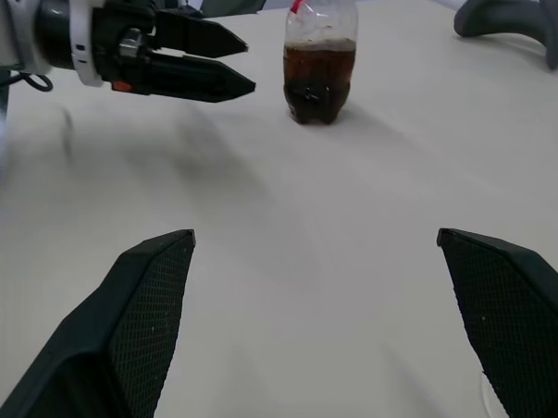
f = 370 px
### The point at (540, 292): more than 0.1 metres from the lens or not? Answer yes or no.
No

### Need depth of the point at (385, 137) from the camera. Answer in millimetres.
About 356 millimetres.

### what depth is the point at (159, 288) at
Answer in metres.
0.076 metres from the camera.

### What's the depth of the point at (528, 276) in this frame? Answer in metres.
I'd estimate 0.069 metres.

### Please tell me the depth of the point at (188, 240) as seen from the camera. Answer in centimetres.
It's roughly 9.7 centimetres from the lens.

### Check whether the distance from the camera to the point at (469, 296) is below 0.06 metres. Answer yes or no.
No

